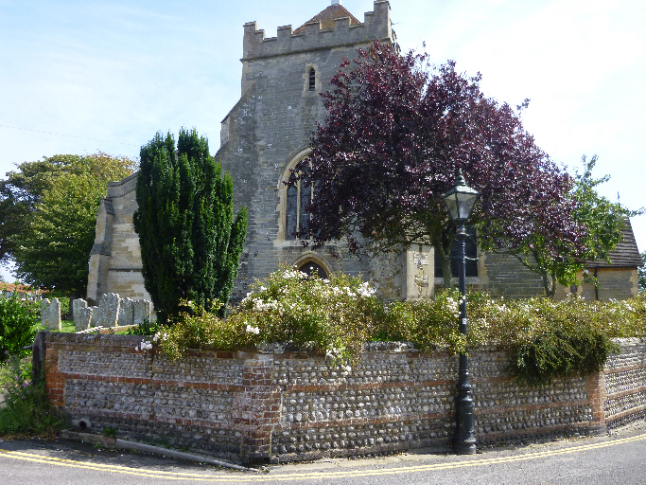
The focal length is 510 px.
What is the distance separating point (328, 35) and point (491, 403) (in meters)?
14.6

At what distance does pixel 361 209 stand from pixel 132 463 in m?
6.43

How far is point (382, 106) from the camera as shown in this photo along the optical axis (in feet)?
37.0

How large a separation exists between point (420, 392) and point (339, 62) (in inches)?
538

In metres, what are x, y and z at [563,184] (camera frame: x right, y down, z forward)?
(5.58, -1.35, 11.98)

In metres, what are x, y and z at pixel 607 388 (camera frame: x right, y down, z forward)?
(5.55, 2.85, 10.05)

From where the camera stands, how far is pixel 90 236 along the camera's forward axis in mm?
27335

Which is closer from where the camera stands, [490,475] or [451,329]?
[490,475]

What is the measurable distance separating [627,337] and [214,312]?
8.59m

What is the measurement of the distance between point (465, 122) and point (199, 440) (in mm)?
8157

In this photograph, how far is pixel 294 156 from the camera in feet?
60.0

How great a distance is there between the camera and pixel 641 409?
36.1 feet

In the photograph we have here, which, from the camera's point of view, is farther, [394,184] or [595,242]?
[595,242]

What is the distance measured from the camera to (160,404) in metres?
7.43

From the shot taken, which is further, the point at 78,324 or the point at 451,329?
the point at 78,324

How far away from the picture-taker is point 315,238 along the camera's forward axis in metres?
12.5

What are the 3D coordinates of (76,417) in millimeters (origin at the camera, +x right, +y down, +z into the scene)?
(-3804, 2688, 7883)

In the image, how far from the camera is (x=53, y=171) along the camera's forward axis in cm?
3759

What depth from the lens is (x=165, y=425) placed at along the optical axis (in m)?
7.38

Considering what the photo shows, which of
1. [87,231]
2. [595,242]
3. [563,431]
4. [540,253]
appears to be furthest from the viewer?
[87,231]

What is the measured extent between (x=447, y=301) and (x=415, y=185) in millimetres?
2639

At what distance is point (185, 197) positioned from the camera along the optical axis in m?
8.92

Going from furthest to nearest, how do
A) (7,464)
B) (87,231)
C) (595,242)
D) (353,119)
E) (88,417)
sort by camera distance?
(87,231), (595,242), (353,119), (88,417), (7,464)
